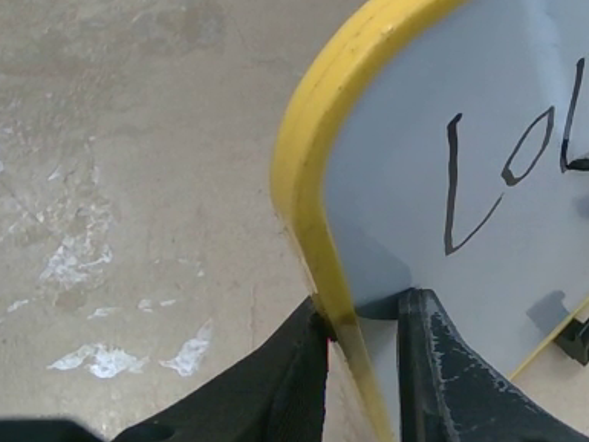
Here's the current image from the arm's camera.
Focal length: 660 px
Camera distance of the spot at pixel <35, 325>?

33.4 centimetres

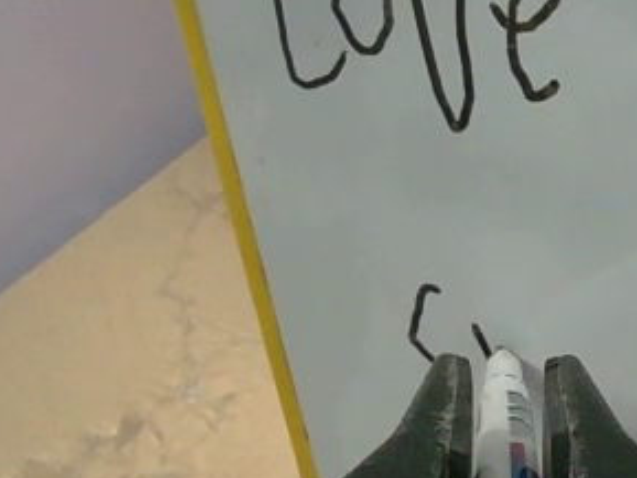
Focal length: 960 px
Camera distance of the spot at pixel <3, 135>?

62.8 centimetres

